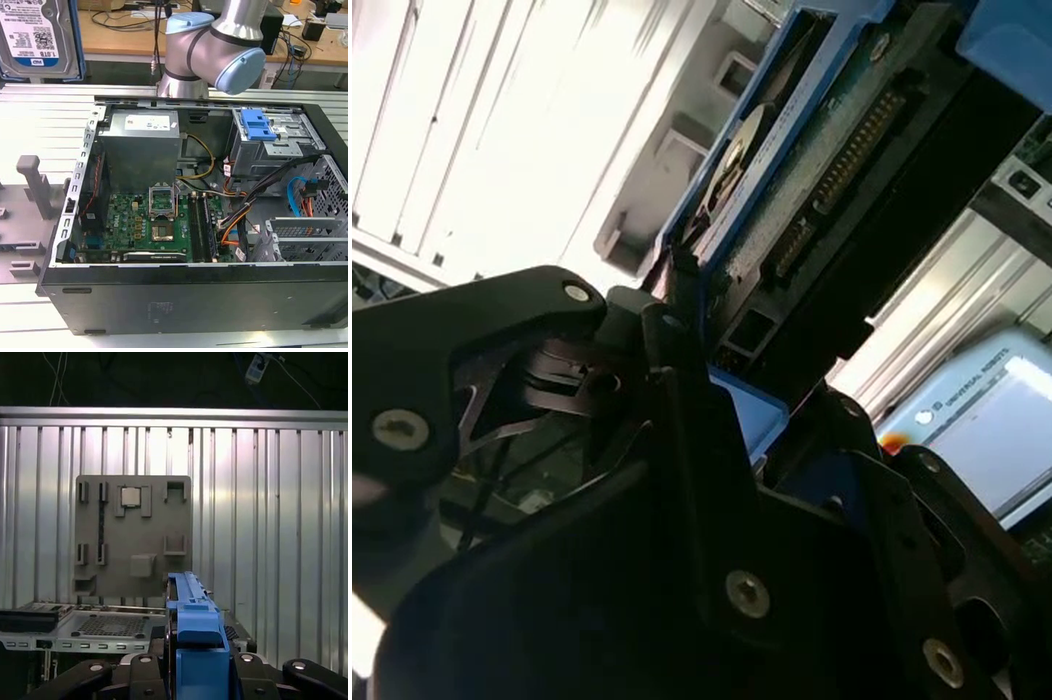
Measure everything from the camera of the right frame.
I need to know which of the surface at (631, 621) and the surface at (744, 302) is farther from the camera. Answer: the surface at (744, 302)
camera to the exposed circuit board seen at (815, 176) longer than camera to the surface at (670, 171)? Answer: no
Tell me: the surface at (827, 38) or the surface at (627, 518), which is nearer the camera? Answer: the surface at (627, 518)
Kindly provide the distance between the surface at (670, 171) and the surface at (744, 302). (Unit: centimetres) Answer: 39.0 cm
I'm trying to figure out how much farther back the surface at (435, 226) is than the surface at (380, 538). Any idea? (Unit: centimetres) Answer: 46.0 cm
